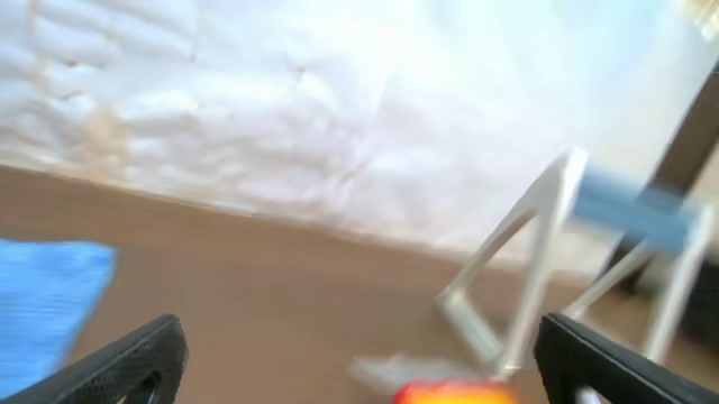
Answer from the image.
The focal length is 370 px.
Distance from the claw tips to the cloth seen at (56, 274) is estimated at 38.0 cm.
